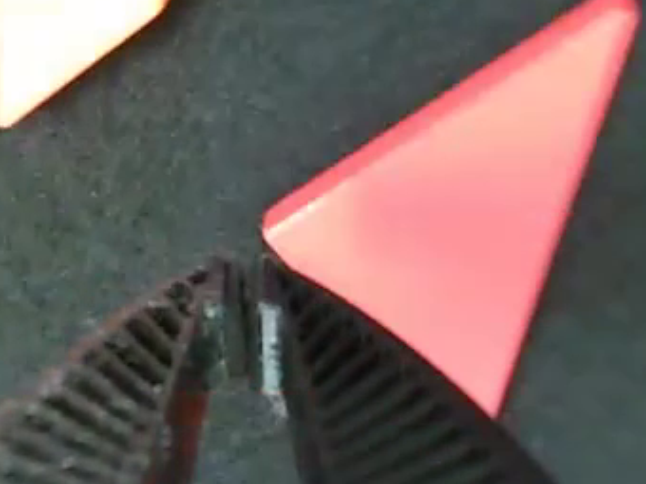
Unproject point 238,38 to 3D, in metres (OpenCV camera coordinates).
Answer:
(-0.014, -0.034, 0.140)

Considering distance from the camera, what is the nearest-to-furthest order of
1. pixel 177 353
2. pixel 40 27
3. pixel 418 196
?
pixel 177 353, pixel 40 27, pixel 418 196

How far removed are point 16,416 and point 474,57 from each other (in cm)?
9.0

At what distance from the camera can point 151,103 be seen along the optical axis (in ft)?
0.480

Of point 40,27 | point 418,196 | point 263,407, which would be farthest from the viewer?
point 263,407

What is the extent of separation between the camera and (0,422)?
96mm

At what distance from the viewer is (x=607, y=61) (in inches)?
5.51

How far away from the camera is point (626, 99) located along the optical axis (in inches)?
5.77

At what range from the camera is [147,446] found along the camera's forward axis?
94 mm

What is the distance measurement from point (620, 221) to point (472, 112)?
37 millimetres

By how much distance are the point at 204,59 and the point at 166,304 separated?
0.047 m

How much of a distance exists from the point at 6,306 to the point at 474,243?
9.1 centimetres

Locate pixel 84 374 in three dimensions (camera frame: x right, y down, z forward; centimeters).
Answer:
(-2.8, 1.6, 10.3)

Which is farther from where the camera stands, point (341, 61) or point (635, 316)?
point (635, 316)

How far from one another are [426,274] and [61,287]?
7.0 centimetres

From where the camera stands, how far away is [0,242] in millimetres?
161

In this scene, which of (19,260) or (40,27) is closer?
(40,27)

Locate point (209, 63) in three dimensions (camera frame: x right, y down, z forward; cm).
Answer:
(-1.9, -3.0, 14.2)

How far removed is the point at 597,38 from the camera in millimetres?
137

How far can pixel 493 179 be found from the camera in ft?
0.496

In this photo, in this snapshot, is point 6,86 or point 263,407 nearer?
point 6,86

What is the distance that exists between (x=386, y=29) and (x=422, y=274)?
4.7 centimetres

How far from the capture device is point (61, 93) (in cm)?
14.5
